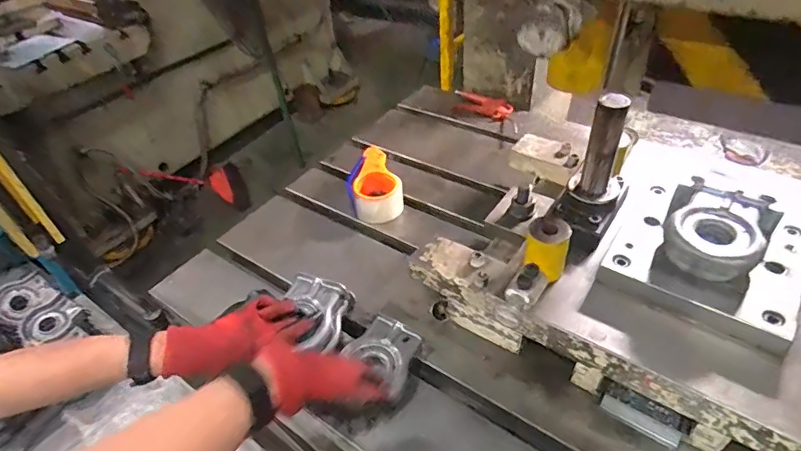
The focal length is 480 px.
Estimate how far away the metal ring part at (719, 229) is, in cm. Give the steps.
Edge pixels: (665, 218), (766, 248)
Real span ≈ 13.0 cm
Apparent span = √((766 − 665)² + (248 − 218)²) = 105 px
Depth = focal length × real span / apparent span = 480 × 13.0 / 105 = 59.4 cm
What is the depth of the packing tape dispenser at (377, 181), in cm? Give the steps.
Edge pixels: (374, 146), (374, 224)
Real span ≈ 14.7 cm
Apparent span = 224 − 146 = 78 px
Depth = focal length × real span / apparent span = 480 × 14.7 / 78 = 90.5 cm
